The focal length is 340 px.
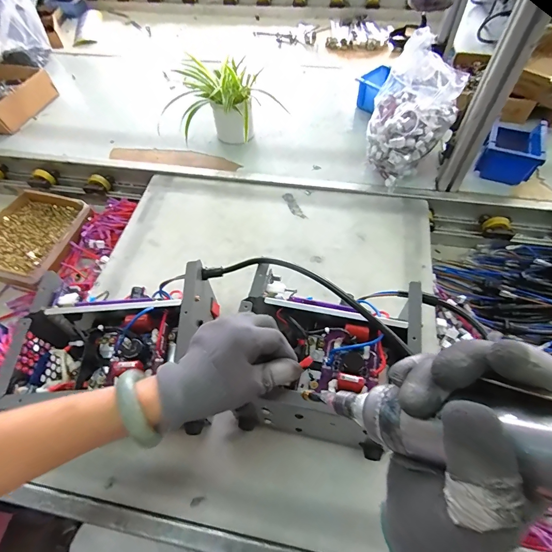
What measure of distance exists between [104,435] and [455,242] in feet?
2.29

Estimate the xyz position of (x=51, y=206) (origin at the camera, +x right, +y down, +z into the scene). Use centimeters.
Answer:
(-53.0, -16.4, 79.7)

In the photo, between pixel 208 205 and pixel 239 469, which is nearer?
pixel 239 469

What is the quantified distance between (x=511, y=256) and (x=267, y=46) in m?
1.15

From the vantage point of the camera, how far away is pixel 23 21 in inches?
40.53

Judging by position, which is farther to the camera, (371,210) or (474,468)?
(371,210)

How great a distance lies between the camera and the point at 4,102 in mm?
857

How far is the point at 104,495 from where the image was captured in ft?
1.42

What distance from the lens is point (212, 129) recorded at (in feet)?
2.76

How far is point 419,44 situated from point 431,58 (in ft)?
0.12

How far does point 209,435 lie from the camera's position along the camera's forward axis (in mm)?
466

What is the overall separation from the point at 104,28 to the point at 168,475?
179.2cm

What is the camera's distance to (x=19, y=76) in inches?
40.58

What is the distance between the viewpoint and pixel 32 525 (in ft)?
3.05

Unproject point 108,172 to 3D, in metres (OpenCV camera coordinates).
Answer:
(-0.401, -0.248, 0.808)

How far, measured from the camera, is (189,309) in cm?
41.6

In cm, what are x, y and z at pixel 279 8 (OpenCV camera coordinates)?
(1.3, -107.0, 134.8)

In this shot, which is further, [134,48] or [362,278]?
[134,48]

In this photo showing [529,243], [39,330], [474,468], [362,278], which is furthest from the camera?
[529,243]

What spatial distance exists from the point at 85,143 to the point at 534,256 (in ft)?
3.36

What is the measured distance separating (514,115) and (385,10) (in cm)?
84.3

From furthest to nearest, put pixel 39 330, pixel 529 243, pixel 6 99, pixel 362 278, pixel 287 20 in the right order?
1. pixel 287 20
2. pixel 6 99
3. pixel 529 243
4. pixel 362 278
5. pixel 39 330

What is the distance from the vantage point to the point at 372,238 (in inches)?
25.34
